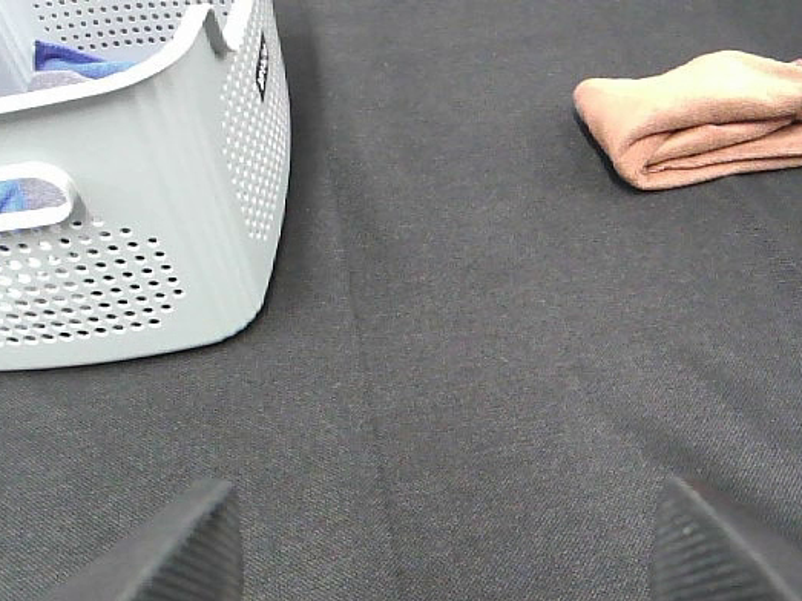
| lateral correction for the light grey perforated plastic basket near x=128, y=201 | 149 millimeters left |
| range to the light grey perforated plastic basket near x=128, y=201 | 367 millimeters |
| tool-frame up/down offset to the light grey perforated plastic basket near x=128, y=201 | 2 millimeters up |
